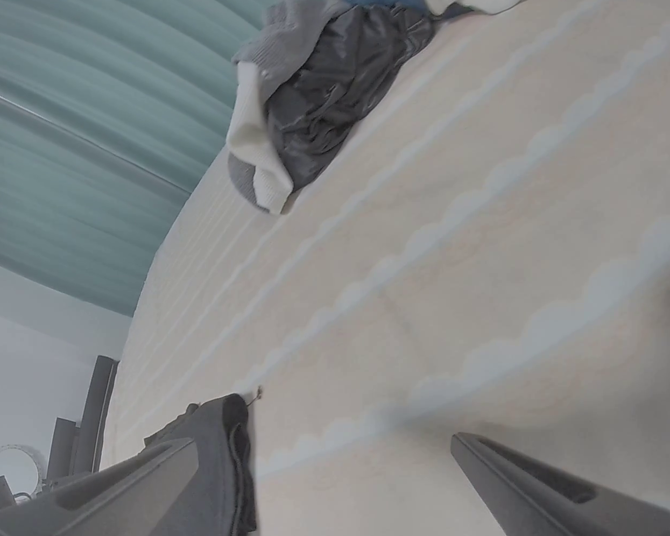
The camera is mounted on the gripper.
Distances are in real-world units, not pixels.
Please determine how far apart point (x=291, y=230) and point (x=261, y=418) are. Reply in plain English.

I get 17.7 cm.

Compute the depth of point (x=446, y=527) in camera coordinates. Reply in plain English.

Its depth is about 7.7 cm.

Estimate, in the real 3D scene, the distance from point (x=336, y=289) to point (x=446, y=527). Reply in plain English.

Looks like 14.8 cm.

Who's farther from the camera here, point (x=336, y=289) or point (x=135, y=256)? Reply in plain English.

Point (x=135, y=256) is farther.

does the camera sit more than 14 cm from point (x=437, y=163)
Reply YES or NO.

YES

